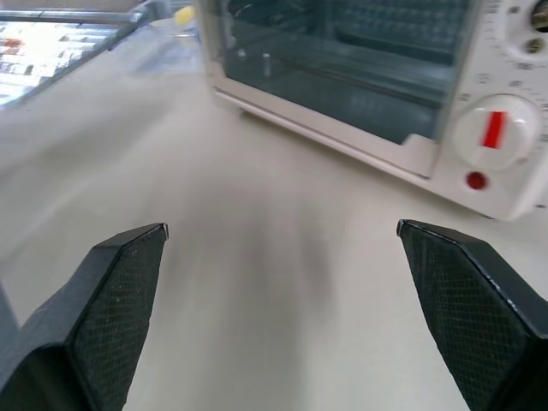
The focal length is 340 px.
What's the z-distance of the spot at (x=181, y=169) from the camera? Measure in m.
0.343m.
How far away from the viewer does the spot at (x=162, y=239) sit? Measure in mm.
100mm.
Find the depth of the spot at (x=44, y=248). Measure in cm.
27.9cm.
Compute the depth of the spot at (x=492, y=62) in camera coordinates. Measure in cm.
18.5cm.
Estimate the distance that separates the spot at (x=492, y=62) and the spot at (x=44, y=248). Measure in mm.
345mm.
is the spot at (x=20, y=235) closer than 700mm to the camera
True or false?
True.
